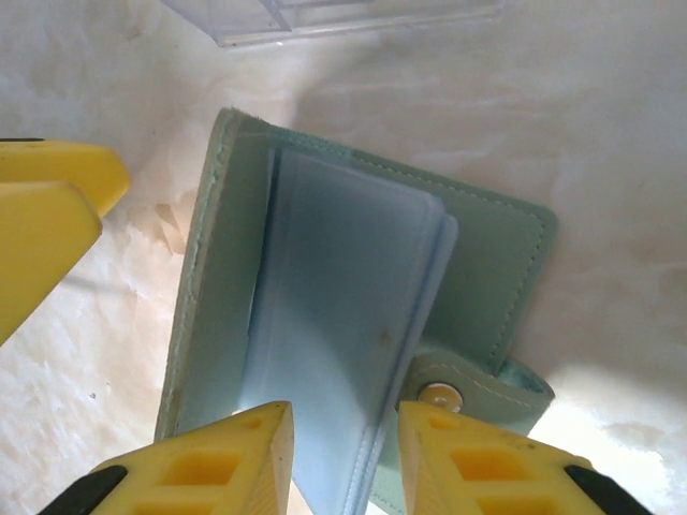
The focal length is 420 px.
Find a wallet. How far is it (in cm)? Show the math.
Pixel: (354, 279)
Edges: (180, 282), (551, 399)
Size in pixels = √((551 − 180)² + (399 − 282)²) = 389 px
Physical size ≈ 9.4 cm
Distance from the camera = focal length × physical size / size in pixels = 420 × 9.4 / 389 = 10.1 cm
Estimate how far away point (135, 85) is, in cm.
16.7
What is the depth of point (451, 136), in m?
0.112
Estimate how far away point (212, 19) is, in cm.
14.3
